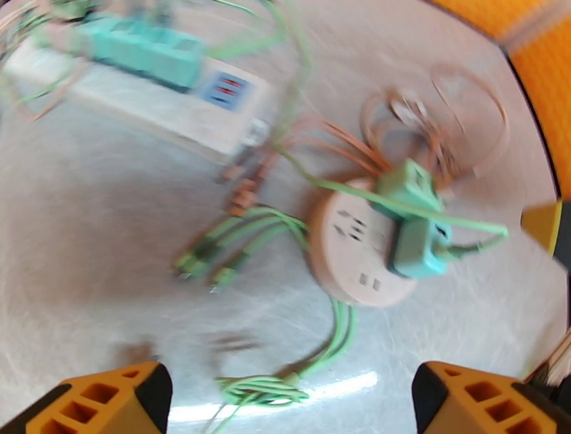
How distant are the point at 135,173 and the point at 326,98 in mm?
191

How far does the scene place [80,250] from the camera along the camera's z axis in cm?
18.9

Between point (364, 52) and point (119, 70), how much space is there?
0.273 metres

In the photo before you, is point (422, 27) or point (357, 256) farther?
point (422, 27)

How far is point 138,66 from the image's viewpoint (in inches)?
7.09

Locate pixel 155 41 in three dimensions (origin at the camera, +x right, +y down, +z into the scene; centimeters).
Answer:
(-8.9, -12.7, 15.7)

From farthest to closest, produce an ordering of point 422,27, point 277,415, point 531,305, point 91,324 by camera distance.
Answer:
point 422,27, point 531,305, point 277,415, point 91,324

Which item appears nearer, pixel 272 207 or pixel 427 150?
pixel 272 207

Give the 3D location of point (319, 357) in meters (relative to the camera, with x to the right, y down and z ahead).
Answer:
(0.026, 0.103, 0.225)

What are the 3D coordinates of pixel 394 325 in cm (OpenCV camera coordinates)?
(9.7, 8.8, 25.2)

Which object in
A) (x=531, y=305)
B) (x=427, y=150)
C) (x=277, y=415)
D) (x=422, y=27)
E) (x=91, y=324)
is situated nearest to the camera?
(x=91, y=324)

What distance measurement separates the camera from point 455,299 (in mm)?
279

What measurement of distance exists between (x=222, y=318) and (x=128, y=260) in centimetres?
8.3

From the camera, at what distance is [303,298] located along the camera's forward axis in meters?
0.233

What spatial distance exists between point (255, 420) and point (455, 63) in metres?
0.552

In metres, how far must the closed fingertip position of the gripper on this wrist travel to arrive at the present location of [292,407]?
0.156

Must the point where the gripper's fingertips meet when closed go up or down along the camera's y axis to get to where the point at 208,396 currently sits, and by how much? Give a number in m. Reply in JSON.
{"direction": "down", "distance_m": 0.079}

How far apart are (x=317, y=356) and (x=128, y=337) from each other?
0.149 meters

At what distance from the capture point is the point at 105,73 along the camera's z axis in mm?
186

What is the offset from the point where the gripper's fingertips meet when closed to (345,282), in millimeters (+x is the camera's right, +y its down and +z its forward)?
(39, -10, 121)

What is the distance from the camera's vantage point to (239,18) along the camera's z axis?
10.61 inches

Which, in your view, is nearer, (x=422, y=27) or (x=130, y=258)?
(x=130, y=258)

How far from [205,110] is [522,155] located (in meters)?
0.515

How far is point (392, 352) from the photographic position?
0.809ft

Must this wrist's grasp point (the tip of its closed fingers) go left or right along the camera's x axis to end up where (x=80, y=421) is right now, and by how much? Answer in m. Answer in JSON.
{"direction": "left", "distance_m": 0.061}

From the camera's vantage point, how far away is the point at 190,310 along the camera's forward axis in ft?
0.680

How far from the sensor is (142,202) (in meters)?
0.211
